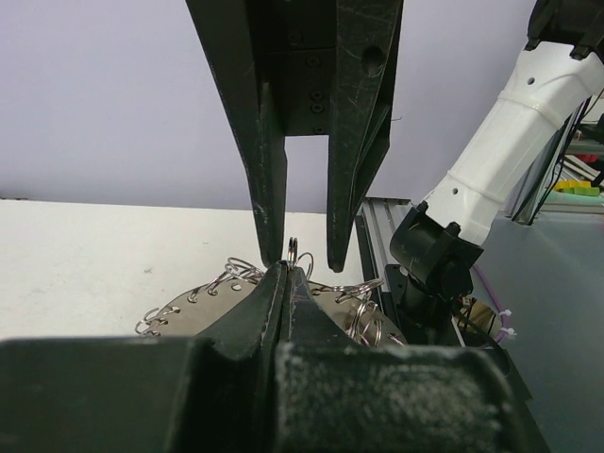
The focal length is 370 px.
Would pixel (169, 109) be farther from the viewpoint than pixel (578, 153)?
(A) No (B) Yes
A
From pixel (433, 25), how far is pixel (169, 109)?
(A) 30.6 cm (B) 20.9 cm (C) 65.7 cm (D) 44.8 cm
D
What distance separates pixel (578, 153) from pixel (473, 201)?
(A) 98.0 cm (B) 211.7 cm (C) 45.4 cm
A
How far apart, point to point, are pixel (554, 293) and pixel (592, 189)?
(A) 40.8 cm (B) 13.2 cm (C) 28.0 cm (D) 19.3 cm
A
Pixel (517, 154) nearer to the lens than pixel (433, 25)?
(A) No (B) Yes
B
In terms of depth, which comes first from the camera: pixel (592, 189) or pixel (473, 201)?
(A) pixel (592, 189) (B) pixel (473, 201)
B
